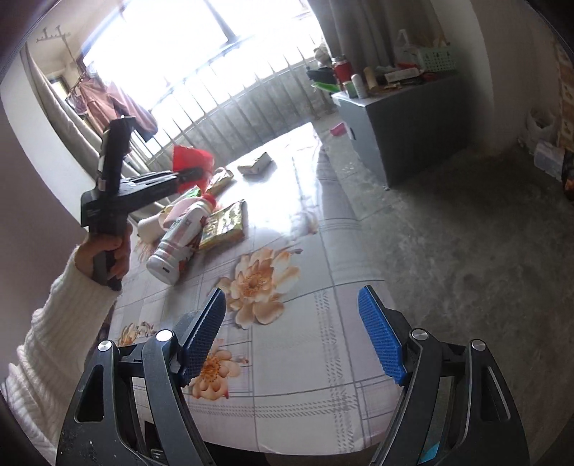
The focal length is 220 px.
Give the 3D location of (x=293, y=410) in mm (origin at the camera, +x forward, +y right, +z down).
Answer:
(151, 0, 153)

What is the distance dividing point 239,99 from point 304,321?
2298 millimetres

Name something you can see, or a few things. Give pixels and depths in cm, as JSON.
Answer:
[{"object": "red wrapper", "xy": [192, 156], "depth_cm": 27.8}]

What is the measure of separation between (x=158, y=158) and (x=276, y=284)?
2.728m

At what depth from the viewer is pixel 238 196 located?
1.451ft

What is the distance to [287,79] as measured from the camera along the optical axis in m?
1.761

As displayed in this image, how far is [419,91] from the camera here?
24.87 inches

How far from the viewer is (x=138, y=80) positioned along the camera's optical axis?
1.482 metres

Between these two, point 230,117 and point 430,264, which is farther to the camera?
point 230,117

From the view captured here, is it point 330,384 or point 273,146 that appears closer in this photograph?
point 330,384

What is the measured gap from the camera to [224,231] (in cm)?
36.1

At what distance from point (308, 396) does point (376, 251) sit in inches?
26.73

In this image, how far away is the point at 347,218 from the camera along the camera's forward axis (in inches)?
11.17

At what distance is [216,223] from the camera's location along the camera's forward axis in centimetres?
39.0

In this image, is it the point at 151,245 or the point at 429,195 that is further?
the point at 429,195

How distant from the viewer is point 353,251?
241 mm

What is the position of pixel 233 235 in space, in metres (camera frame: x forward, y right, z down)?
(0.360, -0.098, -0.001)

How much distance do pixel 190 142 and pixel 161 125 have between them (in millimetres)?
417
